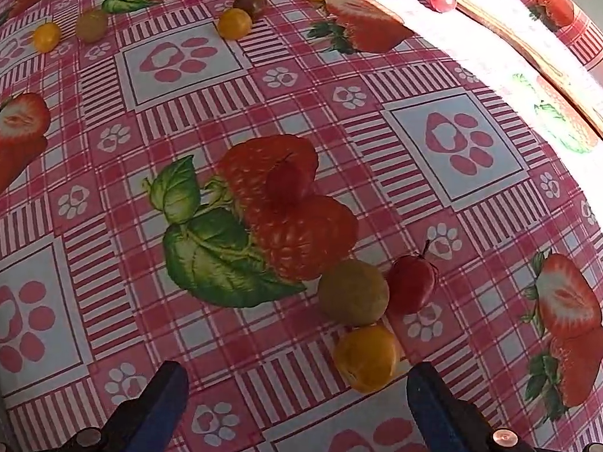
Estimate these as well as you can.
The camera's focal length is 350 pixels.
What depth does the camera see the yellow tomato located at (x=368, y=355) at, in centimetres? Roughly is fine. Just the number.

12

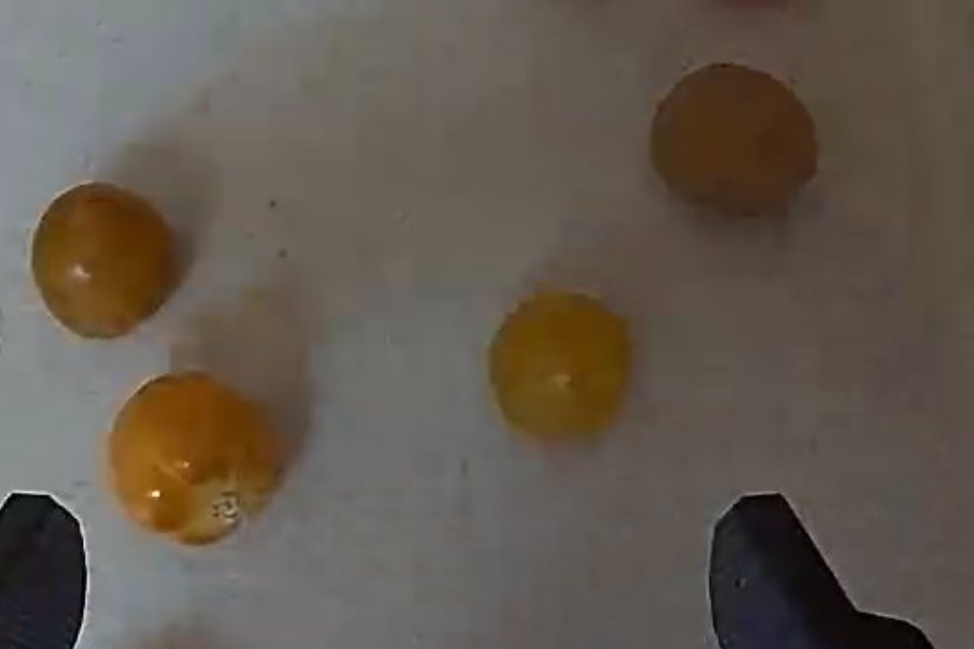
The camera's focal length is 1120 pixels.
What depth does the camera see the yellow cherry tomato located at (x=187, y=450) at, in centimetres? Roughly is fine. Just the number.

15

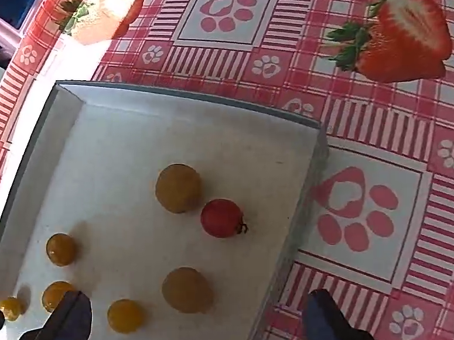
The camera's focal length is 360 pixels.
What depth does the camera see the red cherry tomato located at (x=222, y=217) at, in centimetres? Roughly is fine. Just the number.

19

